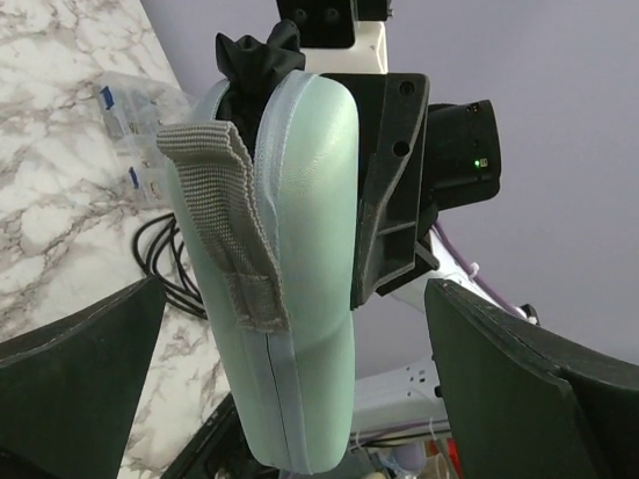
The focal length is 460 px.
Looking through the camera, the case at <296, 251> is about 13.0 centimeters away.
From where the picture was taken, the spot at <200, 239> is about 13.2 centimeters away.
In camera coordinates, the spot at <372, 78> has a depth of 23.5 centimeters.
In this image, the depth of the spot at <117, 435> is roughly 11.3 centimeters.
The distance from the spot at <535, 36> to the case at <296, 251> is 70.1 centimeters.
